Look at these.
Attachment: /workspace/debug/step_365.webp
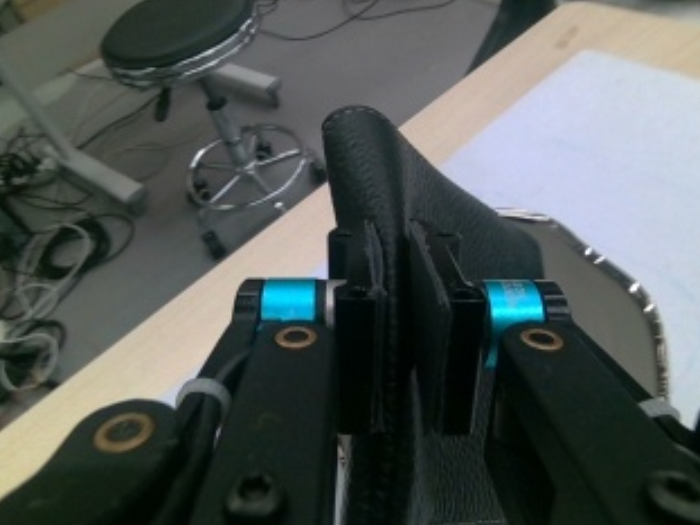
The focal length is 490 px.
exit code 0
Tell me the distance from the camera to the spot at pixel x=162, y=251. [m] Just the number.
1.29
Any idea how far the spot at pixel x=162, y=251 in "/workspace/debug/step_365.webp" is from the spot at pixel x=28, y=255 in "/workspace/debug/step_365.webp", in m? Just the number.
0.40
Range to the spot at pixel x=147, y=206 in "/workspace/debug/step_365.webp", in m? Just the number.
1.42
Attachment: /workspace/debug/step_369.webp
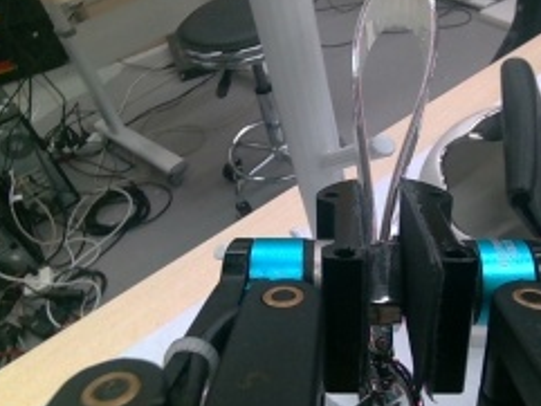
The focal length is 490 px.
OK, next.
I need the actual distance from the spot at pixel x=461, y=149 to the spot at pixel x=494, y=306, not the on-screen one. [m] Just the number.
0.25
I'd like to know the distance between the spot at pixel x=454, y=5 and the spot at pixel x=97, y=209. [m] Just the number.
1.74
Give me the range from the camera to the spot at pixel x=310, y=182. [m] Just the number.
0.19
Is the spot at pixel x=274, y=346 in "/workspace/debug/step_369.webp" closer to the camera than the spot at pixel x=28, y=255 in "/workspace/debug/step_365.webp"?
yes
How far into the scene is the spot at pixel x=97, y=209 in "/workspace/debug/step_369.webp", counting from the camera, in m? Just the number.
1.59
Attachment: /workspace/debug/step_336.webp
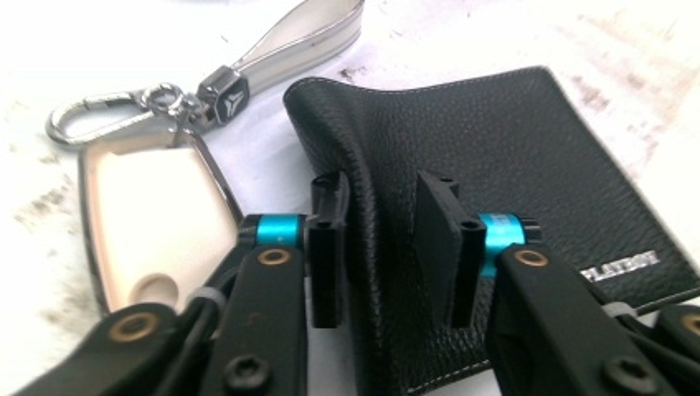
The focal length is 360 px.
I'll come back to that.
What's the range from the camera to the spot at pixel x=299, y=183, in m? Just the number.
0.13
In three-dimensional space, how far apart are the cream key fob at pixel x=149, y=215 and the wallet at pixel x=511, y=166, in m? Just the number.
0.11
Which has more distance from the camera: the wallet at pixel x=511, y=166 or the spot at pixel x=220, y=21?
spot at pixel x=220, y=21
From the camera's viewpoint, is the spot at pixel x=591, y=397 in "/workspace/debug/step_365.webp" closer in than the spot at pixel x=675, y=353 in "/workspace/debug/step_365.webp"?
yes
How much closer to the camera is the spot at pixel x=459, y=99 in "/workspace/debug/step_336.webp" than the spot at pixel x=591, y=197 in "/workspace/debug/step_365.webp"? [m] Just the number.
0.20
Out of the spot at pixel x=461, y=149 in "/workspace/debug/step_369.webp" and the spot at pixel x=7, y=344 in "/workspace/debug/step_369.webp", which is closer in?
spot at pixel x=461, y=149 in "/workspace/debug/step_369.webp"
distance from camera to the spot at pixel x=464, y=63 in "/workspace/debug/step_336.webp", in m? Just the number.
0.17
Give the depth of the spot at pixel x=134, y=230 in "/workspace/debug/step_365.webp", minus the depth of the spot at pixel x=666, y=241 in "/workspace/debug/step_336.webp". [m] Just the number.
1.25
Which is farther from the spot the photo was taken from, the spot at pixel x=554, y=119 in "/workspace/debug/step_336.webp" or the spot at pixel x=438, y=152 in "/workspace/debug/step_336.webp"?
spot at pixel x=554, y=119 in "/workspace/debug/step_336.webp"
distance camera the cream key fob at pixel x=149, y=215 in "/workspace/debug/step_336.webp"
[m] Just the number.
0.10
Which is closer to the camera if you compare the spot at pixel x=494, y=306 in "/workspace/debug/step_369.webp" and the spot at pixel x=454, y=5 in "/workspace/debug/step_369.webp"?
spot at pixel x=494, y=306 in "/workspace/debug/step_369.webp"
